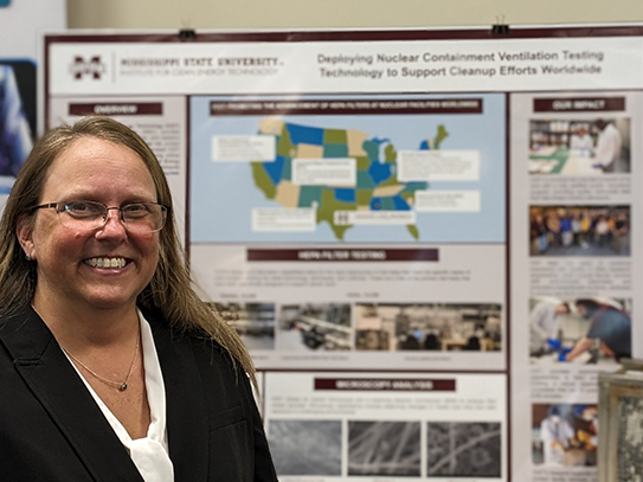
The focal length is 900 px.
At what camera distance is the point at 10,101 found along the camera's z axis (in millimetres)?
2765

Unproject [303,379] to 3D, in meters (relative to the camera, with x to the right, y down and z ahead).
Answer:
(-0.05, 0.38, 2.49)

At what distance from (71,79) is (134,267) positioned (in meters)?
1.32

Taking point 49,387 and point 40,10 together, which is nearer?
point 49,387

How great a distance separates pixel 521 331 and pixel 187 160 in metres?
1.03

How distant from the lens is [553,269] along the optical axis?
244 cm

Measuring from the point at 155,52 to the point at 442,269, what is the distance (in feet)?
3.28

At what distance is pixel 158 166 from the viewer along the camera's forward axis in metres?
1.48

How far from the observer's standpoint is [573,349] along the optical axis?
7.99 feet

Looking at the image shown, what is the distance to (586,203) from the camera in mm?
2437

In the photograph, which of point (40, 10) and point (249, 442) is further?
point (40, 10)

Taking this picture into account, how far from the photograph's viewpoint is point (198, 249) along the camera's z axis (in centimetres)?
250

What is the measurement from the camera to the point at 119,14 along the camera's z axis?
9.41 ft

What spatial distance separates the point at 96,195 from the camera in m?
1.35

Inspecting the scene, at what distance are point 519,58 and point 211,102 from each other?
2.78ft

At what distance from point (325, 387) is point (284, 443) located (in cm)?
19

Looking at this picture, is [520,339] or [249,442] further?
[520,339]

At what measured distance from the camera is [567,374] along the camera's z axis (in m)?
2.43

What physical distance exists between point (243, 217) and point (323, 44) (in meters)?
0.53

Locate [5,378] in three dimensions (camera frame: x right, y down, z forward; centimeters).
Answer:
(-46, 20, 129)

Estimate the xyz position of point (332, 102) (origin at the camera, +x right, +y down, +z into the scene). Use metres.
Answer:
(0.03, -0.38, 2.47)
